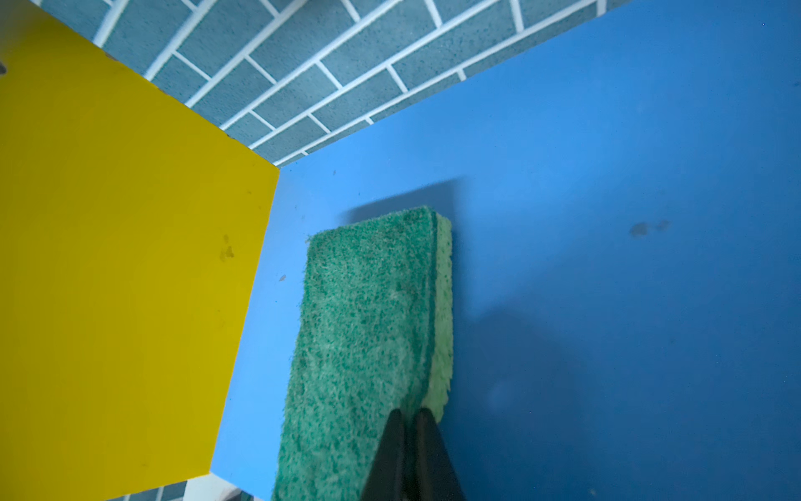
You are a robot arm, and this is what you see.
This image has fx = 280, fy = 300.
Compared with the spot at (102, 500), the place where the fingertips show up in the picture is higher.
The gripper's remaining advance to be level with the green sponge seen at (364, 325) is 2.6 cm.
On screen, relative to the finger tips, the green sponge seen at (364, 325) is higher.
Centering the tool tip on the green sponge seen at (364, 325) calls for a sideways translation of 1.5 cm left.
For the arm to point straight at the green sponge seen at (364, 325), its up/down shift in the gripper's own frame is 1.7 cm up.
